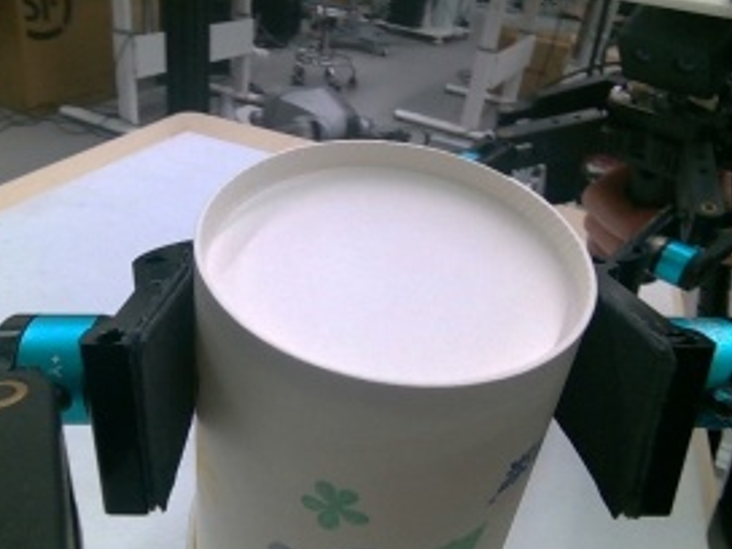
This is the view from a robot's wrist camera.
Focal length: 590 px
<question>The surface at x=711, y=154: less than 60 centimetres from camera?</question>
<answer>Yes.</answer>
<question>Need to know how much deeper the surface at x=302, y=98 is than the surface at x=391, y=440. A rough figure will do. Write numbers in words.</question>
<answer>Two hundred two centimetres.</answer>
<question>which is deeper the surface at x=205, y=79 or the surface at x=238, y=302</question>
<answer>The surface at x=205, y=79.</answer>
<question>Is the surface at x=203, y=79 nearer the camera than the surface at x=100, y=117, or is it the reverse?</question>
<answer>The surface at x=203, y=79.</answer>
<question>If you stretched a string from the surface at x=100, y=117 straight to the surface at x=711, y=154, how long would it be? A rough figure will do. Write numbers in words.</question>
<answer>Two hundred forty-three centimetres.</answer>
